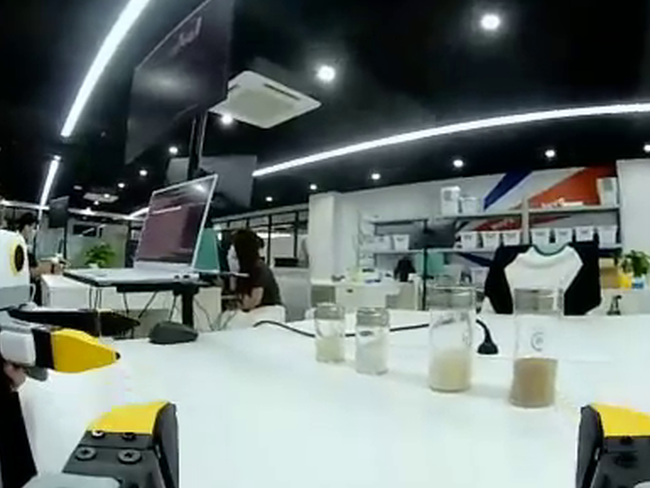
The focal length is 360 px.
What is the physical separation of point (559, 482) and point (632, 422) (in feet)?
0.45

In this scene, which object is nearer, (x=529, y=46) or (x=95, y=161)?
(x=529, y=46)

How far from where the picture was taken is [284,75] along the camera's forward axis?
2986 millimetres

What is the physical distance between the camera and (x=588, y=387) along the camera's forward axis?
0.30m

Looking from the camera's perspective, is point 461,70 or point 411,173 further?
point 411,173

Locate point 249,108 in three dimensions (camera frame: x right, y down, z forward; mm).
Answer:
(-797, -1353, 3383)

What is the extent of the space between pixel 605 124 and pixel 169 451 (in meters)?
5.23

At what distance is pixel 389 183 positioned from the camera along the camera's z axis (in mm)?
6170

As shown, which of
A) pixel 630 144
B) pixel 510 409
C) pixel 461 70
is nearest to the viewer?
pixel 510 409

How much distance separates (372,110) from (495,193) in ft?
8.15

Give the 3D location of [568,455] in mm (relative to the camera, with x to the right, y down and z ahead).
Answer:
(168, 154, 178)

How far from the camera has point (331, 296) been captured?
375.4cm

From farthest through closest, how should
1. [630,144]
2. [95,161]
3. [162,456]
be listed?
1. [95,161]
2. [630,144]
3. [162,456]

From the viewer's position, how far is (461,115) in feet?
13.33

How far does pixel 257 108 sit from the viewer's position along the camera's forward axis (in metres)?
3.37

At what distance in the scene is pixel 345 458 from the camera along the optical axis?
22.5 centimetres

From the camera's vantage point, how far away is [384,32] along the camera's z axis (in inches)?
105.16

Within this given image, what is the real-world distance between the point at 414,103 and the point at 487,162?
2.11m

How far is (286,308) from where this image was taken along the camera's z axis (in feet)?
9.33

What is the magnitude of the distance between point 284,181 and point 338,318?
5.66 metres

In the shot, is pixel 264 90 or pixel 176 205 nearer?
pixel 176 205

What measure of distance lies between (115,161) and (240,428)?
6.35m

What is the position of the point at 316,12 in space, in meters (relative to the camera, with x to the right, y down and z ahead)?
(-0.134, -1.870, 2.465)
